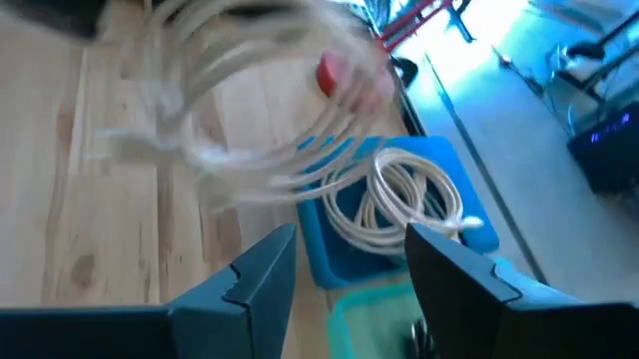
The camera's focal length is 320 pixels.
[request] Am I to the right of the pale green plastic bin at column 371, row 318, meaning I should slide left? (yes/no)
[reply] No.
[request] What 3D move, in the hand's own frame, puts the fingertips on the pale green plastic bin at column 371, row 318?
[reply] 4.5 cm to the right, 23.9 cm down, 21.1 cm forward.
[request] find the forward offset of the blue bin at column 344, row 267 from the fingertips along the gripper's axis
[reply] About 23.6 cm.
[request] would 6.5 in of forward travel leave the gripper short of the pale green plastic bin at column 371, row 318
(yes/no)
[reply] Yes.
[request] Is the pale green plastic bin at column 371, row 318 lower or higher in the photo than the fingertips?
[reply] Lower.
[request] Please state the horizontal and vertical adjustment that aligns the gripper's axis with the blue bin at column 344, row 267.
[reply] 1.2 cm to the right, 18.4 cm down.
